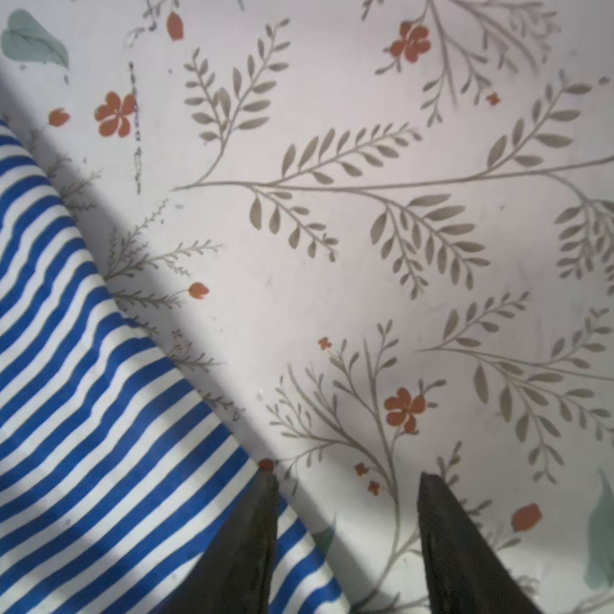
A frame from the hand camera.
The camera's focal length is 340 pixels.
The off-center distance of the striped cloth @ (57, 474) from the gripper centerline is 10.5 centimetres to the left.
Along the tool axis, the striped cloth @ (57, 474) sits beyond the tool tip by 2.1 centimetres.
